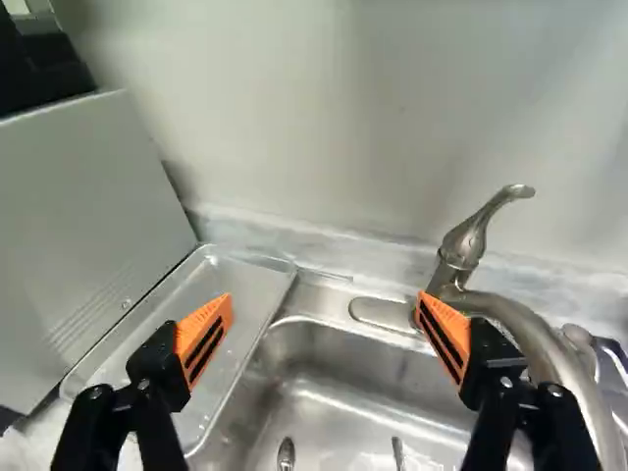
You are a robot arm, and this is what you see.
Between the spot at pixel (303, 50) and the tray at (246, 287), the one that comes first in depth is the spot at pixel (303, 50).
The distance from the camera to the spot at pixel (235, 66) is 33 centimeters.
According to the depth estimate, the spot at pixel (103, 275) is 34 centimeters from the camera.
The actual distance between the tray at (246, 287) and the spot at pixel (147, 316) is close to 17 centimeters.
